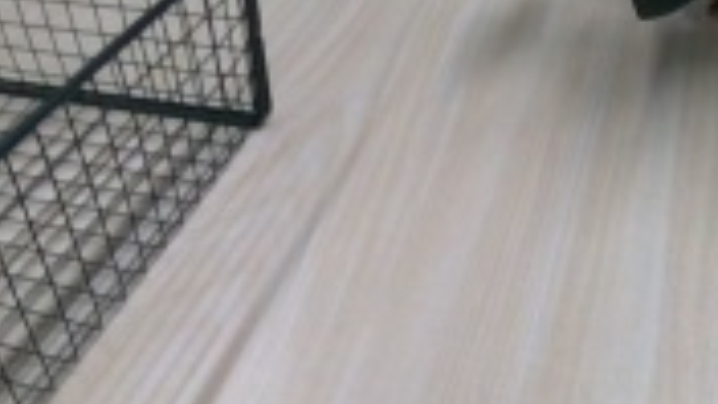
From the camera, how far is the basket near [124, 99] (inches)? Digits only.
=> 14.9
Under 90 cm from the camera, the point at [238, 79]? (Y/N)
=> Y
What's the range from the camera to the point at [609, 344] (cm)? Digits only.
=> 25.2
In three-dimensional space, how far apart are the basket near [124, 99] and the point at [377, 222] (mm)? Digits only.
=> 140
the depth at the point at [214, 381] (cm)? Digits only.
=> 25.1
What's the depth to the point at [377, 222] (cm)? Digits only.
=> 30.3
